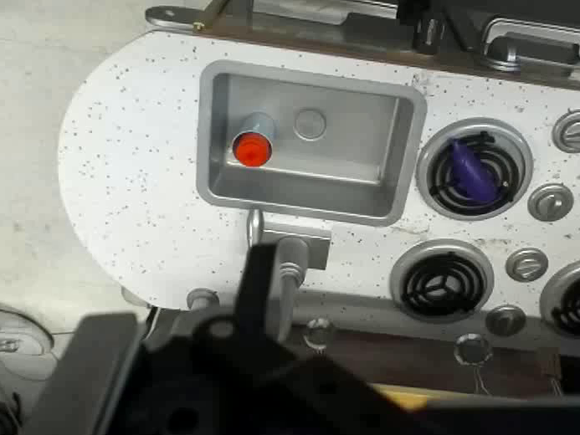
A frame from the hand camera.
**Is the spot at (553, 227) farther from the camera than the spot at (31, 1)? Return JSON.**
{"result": false}

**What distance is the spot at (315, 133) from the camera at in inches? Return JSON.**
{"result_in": 30.7}

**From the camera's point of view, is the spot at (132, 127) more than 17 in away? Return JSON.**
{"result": true}

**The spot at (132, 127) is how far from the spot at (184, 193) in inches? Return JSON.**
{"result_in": 4.0}

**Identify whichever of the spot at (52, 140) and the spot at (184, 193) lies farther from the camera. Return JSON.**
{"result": "spot at (52, 140)"}

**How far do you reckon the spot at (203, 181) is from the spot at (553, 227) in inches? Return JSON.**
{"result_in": 17.0}

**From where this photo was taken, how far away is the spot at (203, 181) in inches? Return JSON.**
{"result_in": 29.2}

